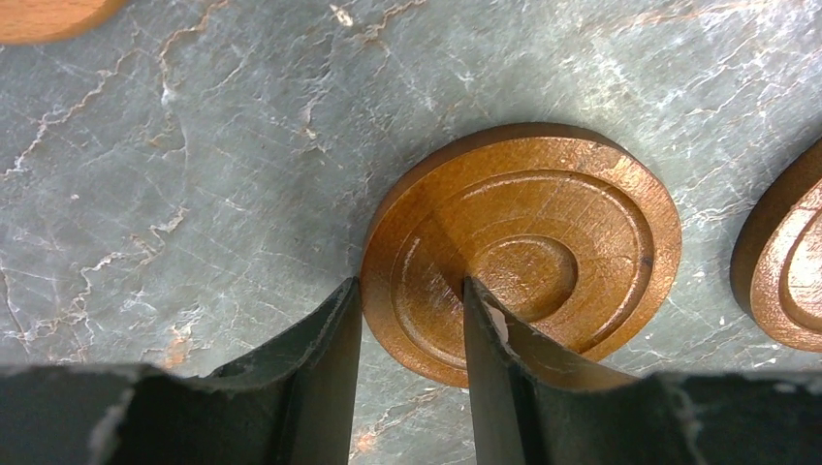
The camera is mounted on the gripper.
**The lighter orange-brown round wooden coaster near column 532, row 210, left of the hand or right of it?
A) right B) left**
A

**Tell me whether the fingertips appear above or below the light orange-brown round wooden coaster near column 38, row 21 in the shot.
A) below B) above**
A

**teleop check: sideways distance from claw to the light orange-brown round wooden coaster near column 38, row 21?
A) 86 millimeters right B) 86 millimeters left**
B

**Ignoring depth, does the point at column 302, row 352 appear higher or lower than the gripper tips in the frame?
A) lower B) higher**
A

